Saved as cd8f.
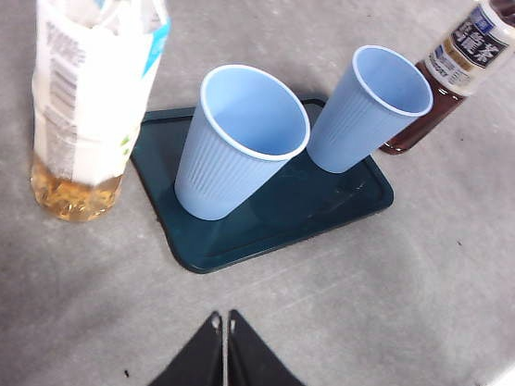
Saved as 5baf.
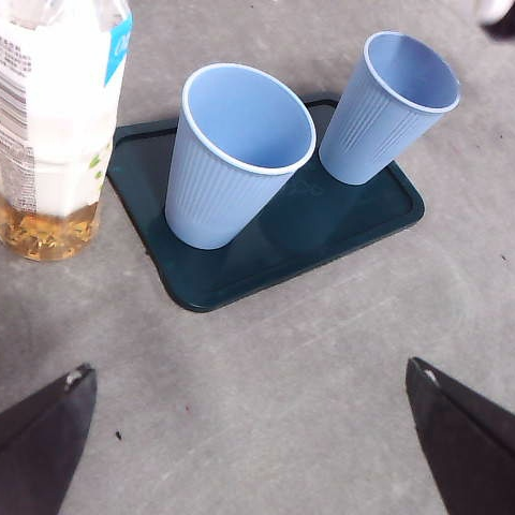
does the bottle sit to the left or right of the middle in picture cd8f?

right

